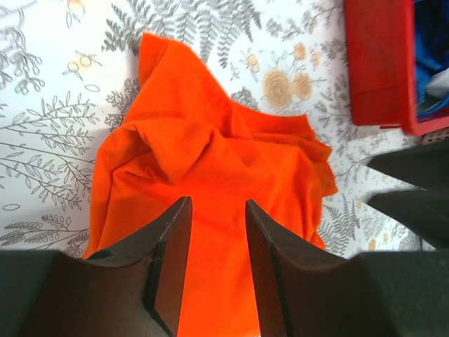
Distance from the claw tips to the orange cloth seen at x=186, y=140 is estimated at two inches.
